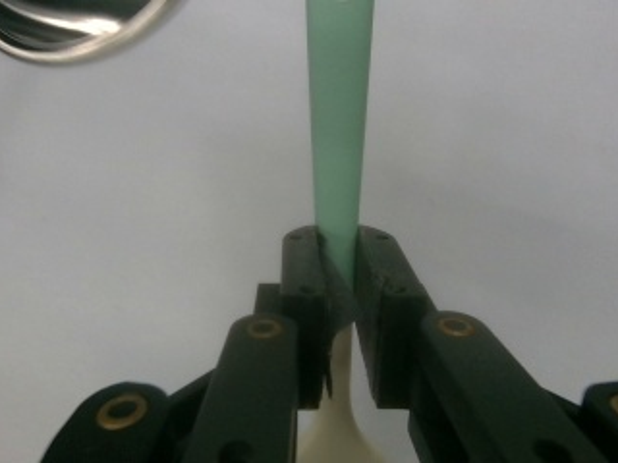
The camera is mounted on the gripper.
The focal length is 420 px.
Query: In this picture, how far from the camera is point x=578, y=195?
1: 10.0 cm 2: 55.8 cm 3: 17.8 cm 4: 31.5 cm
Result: 3
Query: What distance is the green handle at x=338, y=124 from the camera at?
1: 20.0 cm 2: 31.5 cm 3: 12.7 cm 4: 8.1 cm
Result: 4
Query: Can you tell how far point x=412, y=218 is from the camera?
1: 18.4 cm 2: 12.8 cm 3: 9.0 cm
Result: 1
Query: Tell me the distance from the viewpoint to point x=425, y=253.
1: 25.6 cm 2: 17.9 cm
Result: 2
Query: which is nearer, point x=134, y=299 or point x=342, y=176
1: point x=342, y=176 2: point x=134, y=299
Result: 1
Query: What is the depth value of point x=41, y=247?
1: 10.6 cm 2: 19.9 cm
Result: 2
